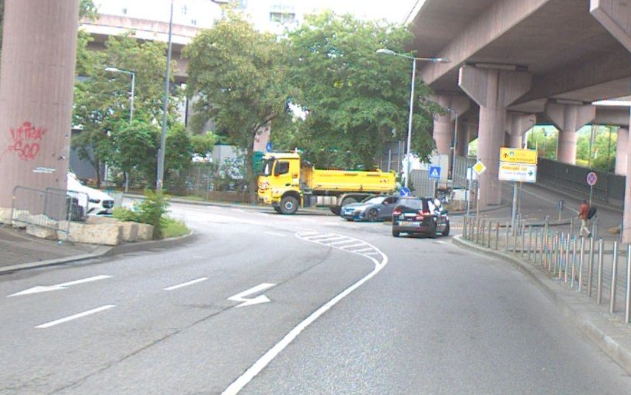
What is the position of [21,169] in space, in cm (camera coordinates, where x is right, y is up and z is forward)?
(-799, 72, 3484)

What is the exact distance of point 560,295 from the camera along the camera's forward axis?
20.3 meters

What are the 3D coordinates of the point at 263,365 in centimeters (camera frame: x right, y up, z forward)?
(-46, -145, 1137)

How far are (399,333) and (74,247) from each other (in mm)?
16410

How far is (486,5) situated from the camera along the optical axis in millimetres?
78433

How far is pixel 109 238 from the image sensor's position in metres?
30.3

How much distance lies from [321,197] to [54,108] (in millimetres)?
39761

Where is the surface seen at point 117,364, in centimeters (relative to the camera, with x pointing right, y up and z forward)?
(-175, -142, 1131)

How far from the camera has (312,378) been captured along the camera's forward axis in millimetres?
10605

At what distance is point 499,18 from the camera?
74510 mm

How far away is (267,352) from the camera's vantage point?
1240 centimetres

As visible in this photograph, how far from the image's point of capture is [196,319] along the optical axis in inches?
618

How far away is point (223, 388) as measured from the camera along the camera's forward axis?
32.6 ft

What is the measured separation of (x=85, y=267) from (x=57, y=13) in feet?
38.9

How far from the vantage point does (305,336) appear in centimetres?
1396
